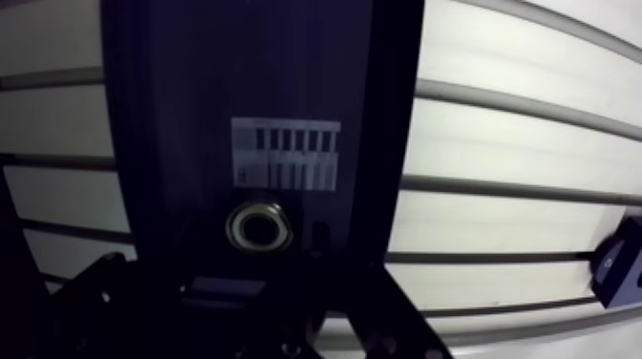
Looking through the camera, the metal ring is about 0.176 m away.
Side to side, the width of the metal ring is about 0.032 m.
